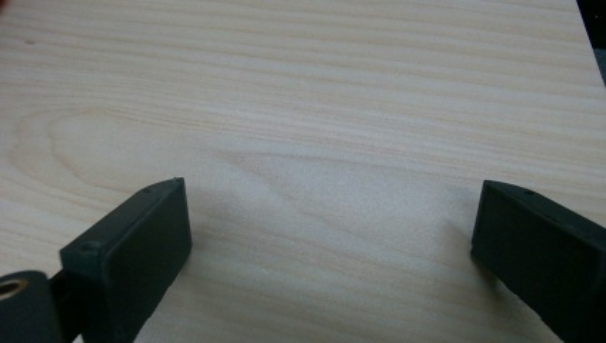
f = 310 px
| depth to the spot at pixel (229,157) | 11.5 cm |
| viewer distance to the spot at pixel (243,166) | 11.3 cm |
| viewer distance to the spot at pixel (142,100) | 12.8 cm |
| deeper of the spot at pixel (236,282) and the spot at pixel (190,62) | the spot at pixel (190,62) |
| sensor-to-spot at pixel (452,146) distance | 11.7 cm |
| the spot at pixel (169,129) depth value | 12.1 cm |
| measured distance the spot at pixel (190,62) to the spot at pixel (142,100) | 2.7 cm |
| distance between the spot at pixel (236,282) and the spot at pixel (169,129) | 6.5 cm |
